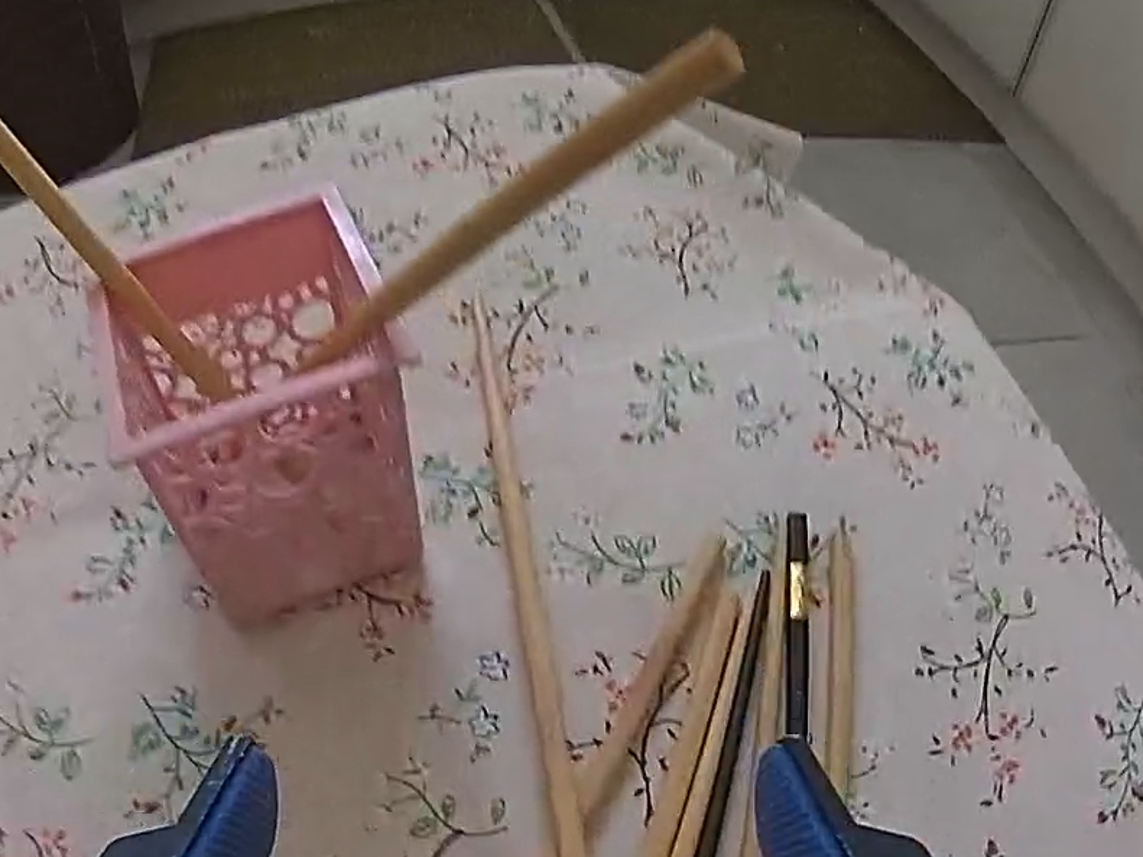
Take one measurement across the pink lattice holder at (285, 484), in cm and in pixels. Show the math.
Actual size: about 7.4 cm
Edges: (122, 464), (416, 355)
Size in pixels = sqrt((416 - 122)^2 + (464 - 355)^2) = 314 px
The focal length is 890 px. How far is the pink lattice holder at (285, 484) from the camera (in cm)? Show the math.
Distance from the camera = focal length * actual size / size in pixels = 890 * 7.4 / 314 = 21.0 cm
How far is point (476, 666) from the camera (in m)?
0.27
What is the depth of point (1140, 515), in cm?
62.2
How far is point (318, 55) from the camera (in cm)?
91.2
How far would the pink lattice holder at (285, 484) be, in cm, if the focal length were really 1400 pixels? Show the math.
Distance from the camera = focal length * actual size / size in pixels = 1400 * 7.4 / 314 = 33.0 cm
